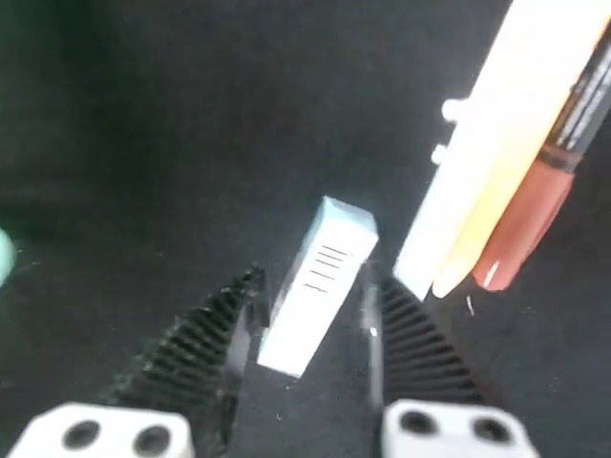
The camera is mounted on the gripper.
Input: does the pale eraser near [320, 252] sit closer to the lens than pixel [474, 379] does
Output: nope
